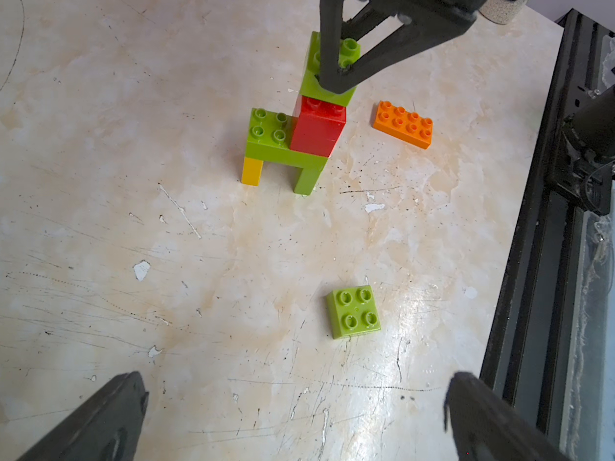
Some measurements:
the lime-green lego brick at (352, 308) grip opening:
3.5 cm
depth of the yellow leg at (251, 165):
26.7 cm
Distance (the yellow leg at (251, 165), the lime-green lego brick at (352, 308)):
13.1 cm
